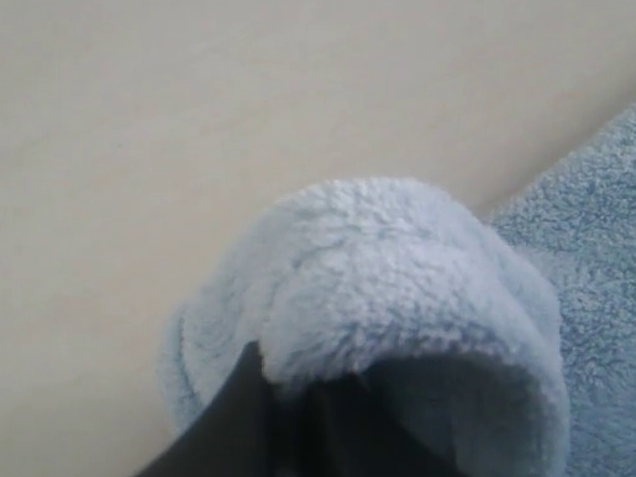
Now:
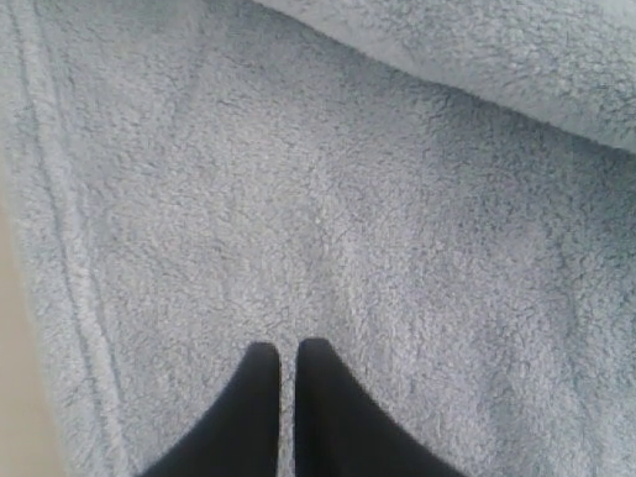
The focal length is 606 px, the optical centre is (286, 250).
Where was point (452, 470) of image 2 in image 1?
on the gripper
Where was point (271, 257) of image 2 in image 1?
hidden
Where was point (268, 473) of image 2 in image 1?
on the gripper
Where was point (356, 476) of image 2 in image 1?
on the gripper
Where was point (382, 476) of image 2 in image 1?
on the gripper
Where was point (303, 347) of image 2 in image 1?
on the gripper
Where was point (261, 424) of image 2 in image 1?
on the gripper
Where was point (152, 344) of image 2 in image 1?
out of view
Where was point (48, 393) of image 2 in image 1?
out of view
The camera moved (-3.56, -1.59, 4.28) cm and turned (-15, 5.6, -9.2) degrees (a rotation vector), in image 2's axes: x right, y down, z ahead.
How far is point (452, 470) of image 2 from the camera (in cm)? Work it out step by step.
Same point in image 1: it moves with the camera, so can't triangulate
Depth by eye ≈ 7.2 cm
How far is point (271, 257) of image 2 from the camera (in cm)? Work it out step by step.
Same point in image 1: hidden, so can't triangulate
Depth by eye ≈ 18.7 cm
